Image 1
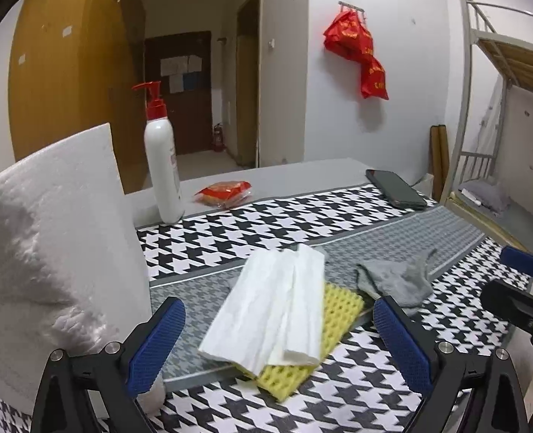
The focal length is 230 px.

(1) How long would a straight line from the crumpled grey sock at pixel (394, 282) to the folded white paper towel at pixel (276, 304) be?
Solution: around 4.3 inches
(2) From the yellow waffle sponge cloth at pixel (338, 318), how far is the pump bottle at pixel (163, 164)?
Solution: around 10.4 inches
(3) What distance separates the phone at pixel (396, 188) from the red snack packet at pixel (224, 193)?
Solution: around 12.3 inches
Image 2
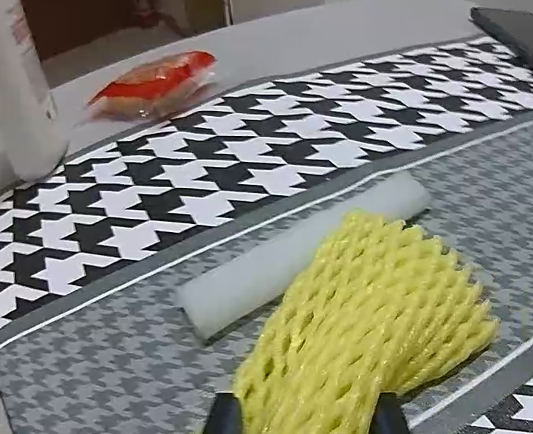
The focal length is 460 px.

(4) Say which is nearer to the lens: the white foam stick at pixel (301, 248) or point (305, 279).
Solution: point (305, 279)
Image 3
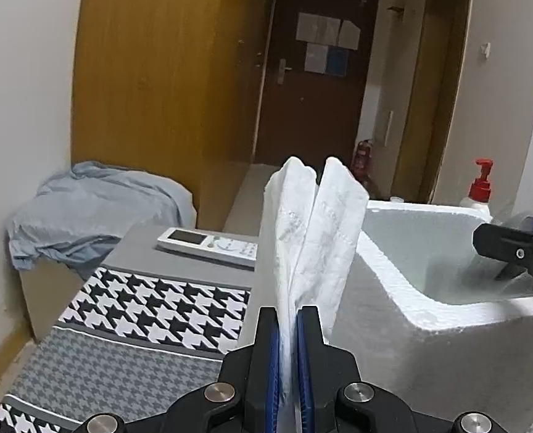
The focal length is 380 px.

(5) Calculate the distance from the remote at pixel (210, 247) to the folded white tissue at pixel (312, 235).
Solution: around 15.3 inches
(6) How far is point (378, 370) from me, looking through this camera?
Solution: around 6.9 inches
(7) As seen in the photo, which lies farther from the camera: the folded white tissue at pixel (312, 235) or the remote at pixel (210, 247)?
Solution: the remote
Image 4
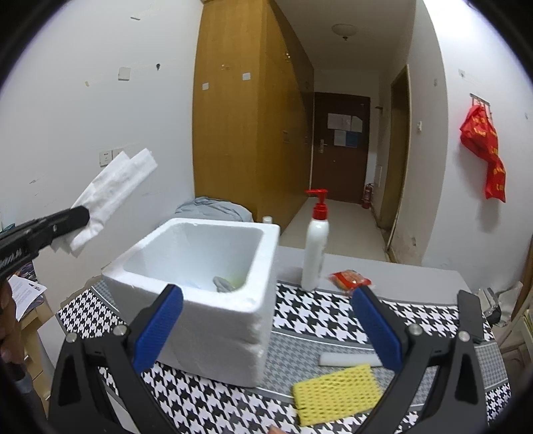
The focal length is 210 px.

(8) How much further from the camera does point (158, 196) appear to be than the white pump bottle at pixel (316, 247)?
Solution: around 37.2 inches
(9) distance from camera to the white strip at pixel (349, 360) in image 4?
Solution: around 9.1 inches
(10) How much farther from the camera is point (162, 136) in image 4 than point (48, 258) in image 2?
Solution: 39.5 inches
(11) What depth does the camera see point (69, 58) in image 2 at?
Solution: around 122.8 inches
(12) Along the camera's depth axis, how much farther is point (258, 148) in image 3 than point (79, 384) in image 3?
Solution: around 145.6 inches
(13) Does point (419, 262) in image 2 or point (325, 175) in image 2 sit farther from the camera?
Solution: point (325, 175) in image 2
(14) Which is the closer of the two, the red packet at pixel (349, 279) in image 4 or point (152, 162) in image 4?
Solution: point (152, 162) in image 4
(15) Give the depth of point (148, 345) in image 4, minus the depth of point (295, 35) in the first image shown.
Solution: -41.3 inches
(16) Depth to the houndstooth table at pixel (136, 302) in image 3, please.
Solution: around 15.8 inches
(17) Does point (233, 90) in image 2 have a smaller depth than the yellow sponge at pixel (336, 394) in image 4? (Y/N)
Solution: N
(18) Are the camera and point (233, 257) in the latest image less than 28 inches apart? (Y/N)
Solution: Y
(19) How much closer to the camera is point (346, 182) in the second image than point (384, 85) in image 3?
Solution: 130.1 inches
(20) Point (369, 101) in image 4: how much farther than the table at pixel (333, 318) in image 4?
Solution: around 97.7 inches
